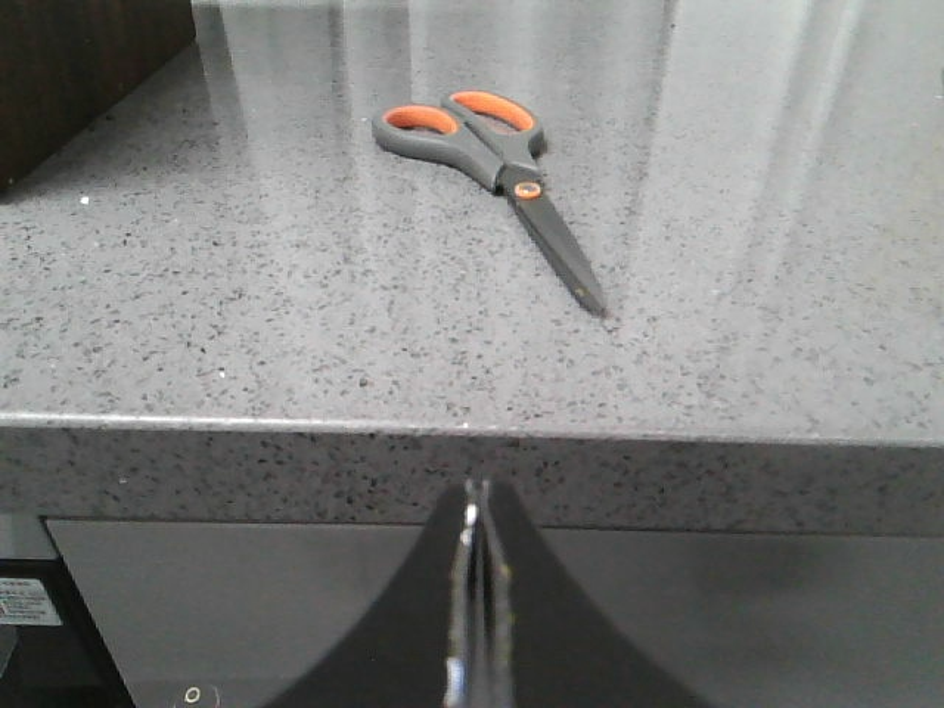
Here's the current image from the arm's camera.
The TCP reaches the scissors after a tool-frame translation of 6 mm to the left, 41 mm up and 252 mm forward.
